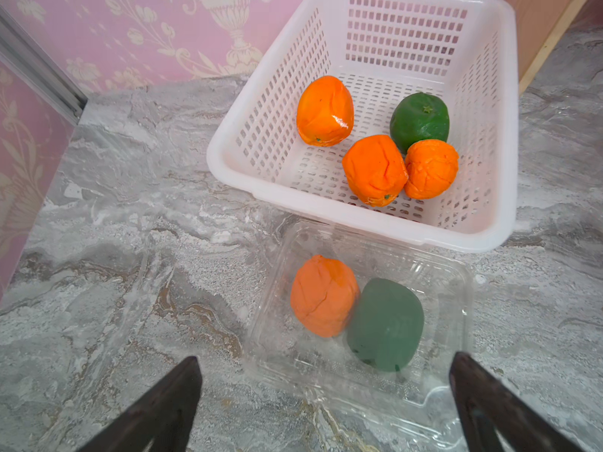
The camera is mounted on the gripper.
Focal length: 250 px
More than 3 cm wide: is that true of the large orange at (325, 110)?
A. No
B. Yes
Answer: B
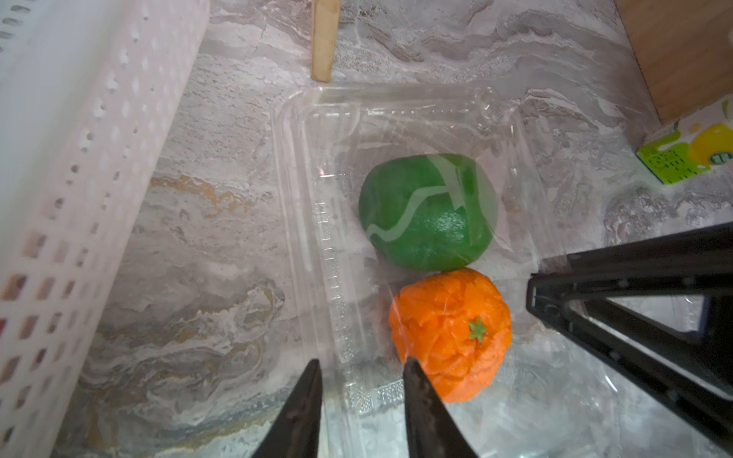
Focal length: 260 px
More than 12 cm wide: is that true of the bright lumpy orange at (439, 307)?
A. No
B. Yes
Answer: A
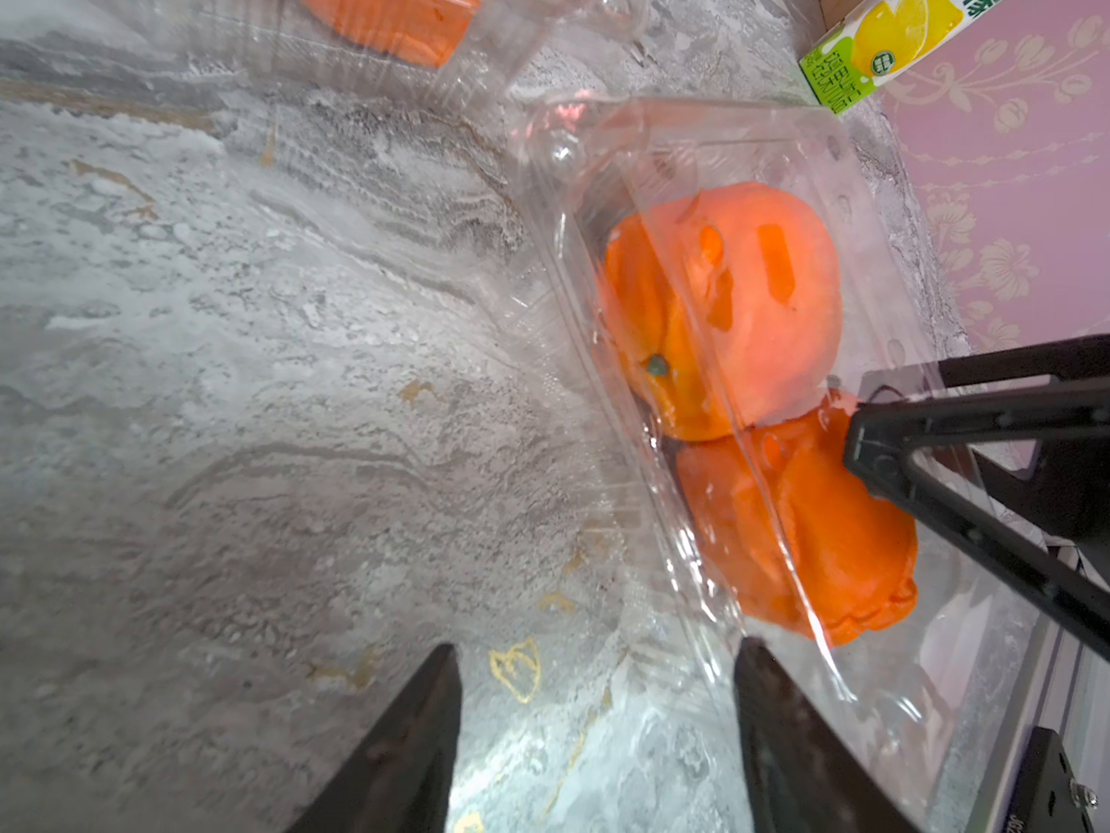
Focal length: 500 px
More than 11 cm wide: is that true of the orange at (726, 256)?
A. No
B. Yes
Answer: A
